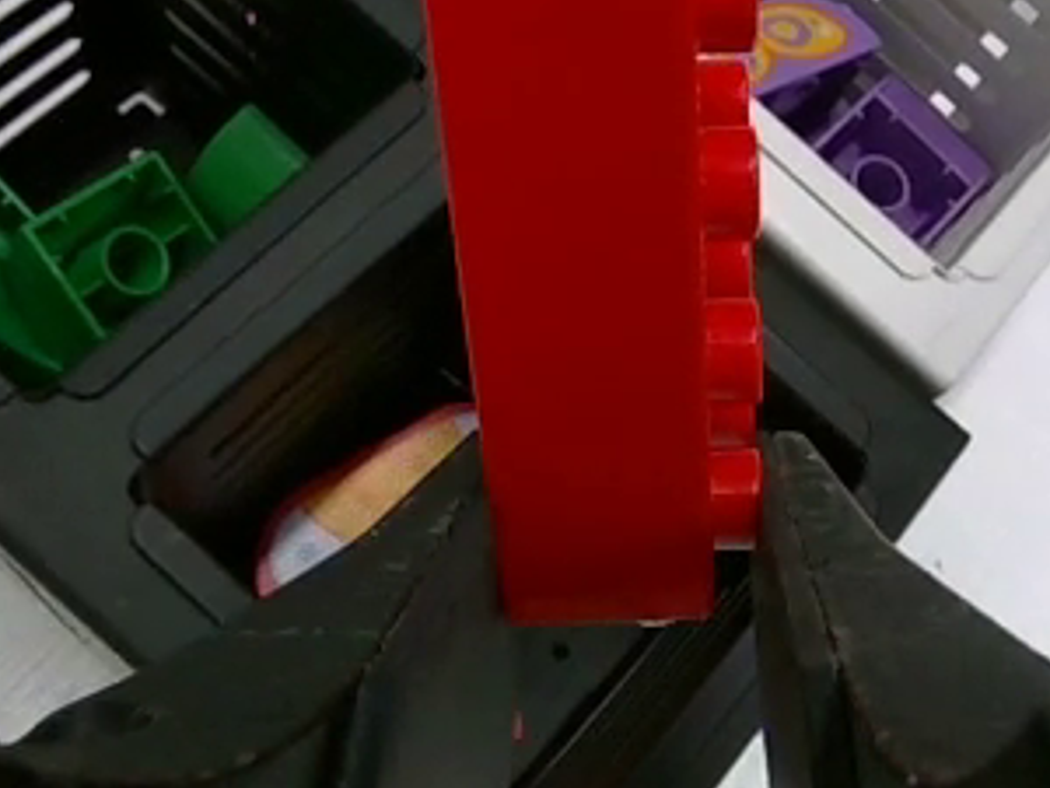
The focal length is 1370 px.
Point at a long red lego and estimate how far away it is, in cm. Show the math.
Pixel: (593, 222)
Endpoints: (453, 230), (758, 225)
Span in the image = √((758 − 453)² + (230 − 225)²) = 305 px
True span ≈ 2.5 cm
Depth = focal length × true span ÷ span in the image = 1370 × 2.5 ÷ 305 = 11.2 cm
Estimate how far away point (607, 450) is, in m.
0.118
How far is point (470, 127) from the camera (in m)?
0.101
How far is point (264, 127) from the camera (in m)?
0.265
